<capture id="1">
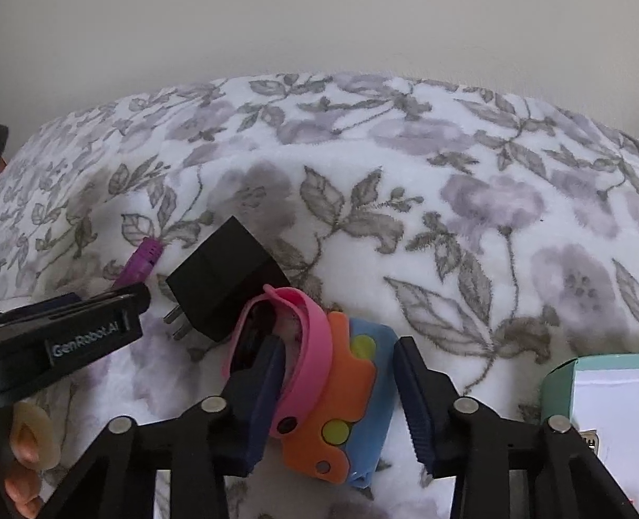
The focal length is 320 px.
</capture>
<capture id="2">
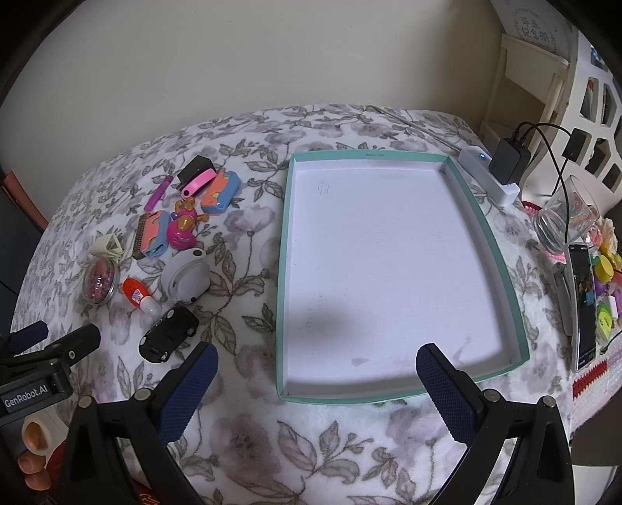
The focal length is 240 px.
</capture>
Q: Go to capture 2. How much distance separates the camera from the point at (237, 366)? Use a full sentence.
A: The camera depth at the point at (237, 366) is 20.1 cm.
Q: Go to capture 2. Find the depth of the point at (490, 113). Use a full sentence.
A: The camera depth at the point at (490, 113) is 37.8 cm.
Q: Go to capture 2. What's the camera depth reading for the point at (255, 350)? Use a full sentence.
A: The distance between the lens and the point at (255, 350) is 20.8 cm.
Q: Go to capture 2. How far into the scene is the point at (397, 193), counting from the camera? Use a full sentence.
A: The camera's distance to the point at (397, 193) comes out to 28.5 cm.
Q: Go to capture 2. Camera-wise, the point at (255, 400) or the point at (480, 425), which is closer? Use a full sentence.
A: Comparing the point at (255, 400) with the point at (480, 425), the nearer to the camera is the point at (480, 425).
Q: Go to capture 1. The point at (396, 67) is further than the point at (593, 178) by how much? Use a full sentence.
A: From the camera, the point at (396, 67) is more distant than the point at (593, 178) by 10.1 cm.
